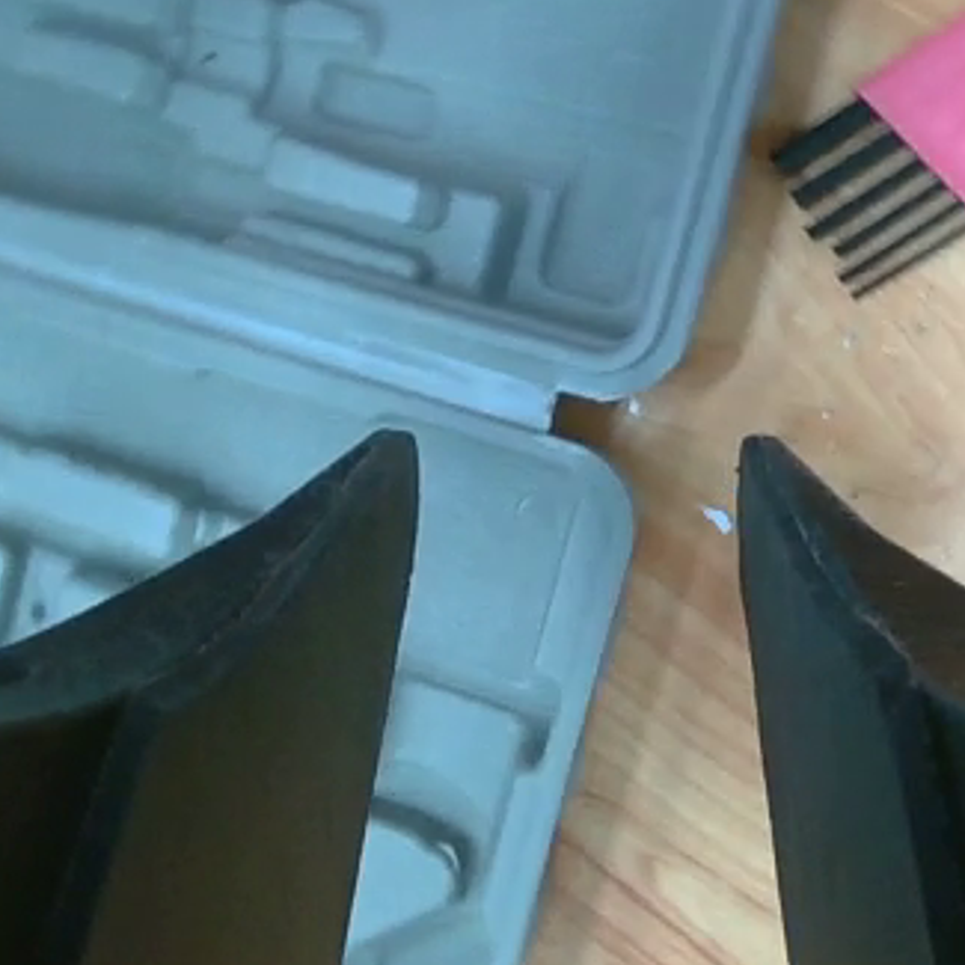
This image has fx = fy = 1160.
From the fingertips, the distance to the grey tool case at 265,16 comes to 0.12 m.
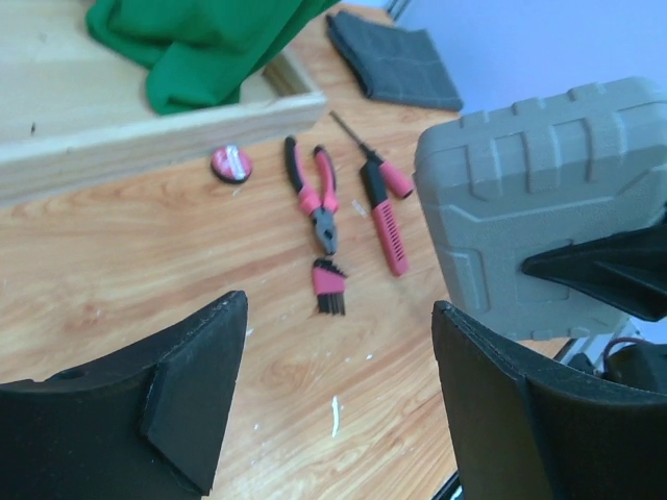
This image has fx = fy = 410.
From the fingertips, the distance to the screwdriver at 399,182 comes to 0.42 m.
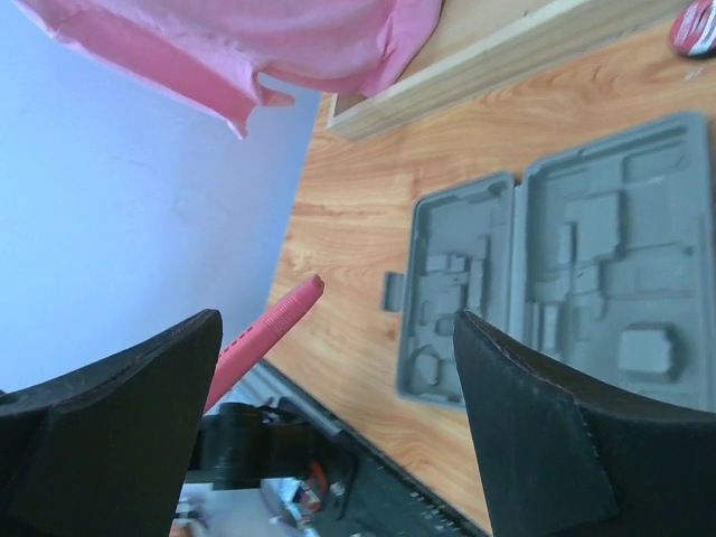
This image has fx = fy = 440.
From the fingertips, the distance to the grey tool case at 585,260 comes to 0.22 m.
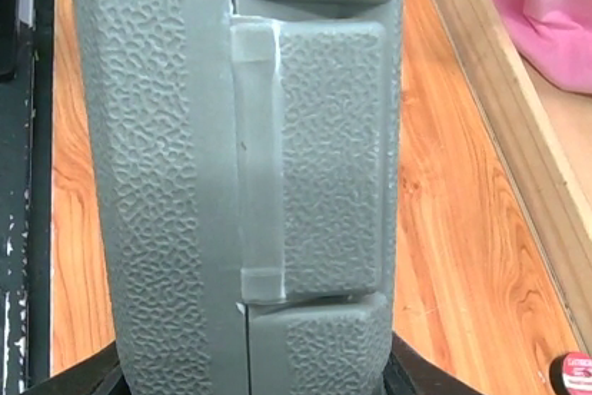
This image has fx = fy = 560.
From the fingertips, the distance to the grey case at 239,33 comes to 0.09 m.
